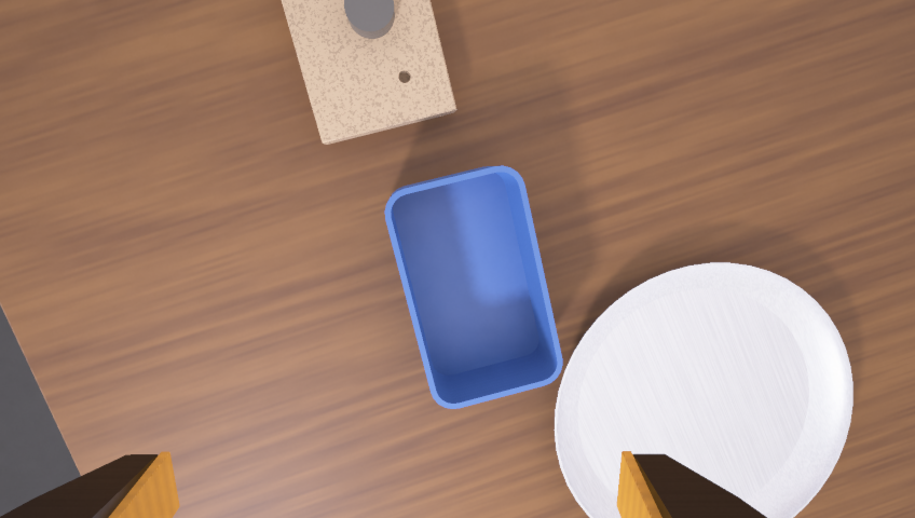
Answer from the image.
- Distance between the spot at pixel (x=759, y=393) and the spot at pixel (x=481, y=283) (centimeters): 14.0
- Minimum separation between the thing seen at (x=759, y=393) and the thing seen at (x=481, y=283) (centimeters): 0.9
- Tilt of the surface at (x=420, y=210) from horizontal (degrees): 0
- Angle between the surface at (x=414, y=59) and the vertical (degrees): 90
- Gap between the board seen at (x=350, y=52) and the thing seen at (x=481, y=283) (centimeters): 2.4
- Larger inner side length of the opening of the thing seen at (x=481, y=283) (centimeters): 8.2
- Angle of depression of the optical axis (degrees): 80
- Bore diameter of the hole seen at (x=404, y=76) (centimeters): 0.5
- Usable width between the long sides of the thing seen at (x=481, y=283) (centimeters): 4.8
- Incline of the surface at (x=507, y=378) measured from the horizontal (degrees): 90
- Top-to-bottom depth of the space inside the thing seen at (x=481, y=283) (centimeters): 3.1
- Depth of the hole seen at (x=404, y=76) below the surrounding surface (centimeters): 0.5
